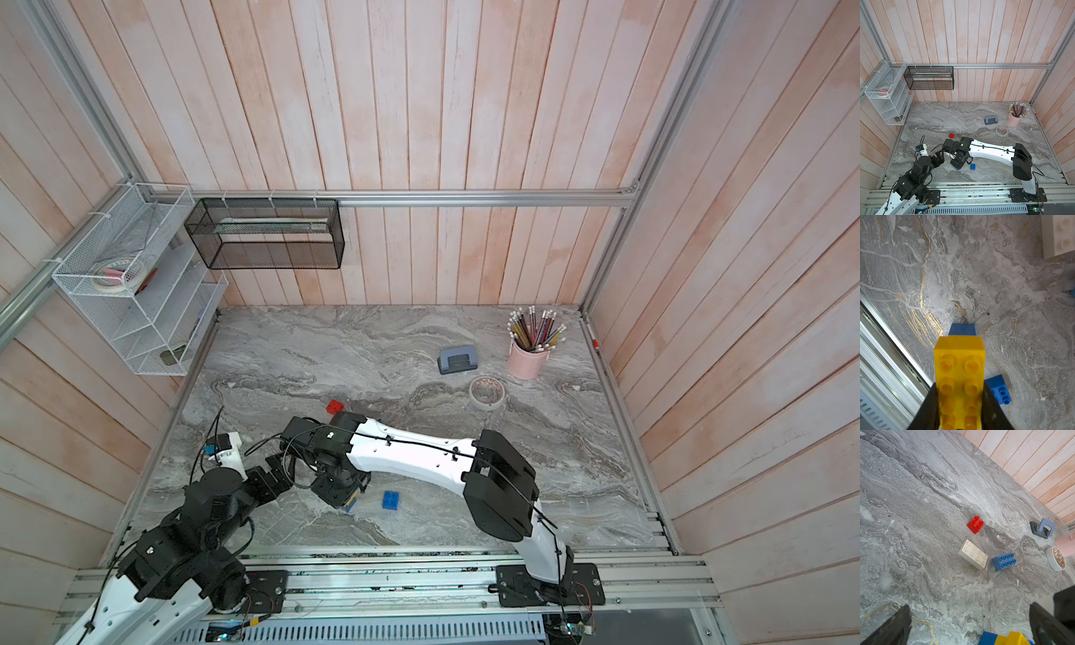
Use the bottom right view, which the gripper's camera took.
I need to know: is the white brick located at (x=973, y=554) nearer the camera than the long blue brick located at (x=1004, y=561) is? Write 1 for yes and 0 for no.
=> 1
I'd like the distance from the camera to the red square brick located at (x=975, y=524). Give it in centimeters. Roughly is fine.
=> Its depth is about 30 centimeters.
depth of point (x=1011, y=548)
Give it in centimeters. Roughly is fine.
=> The camera is 37 centimeters from point (x=1011, y=548).
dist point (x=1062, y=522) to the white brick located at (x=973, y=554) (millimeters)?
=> Just about 775 millimeters.
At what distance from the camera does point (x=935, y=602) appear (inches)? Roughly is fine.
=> Point (x=935, y=602) sits about 8 inches away.
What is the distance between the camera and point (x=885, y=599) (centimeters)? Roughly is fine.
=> Approximately 17 centimeters.
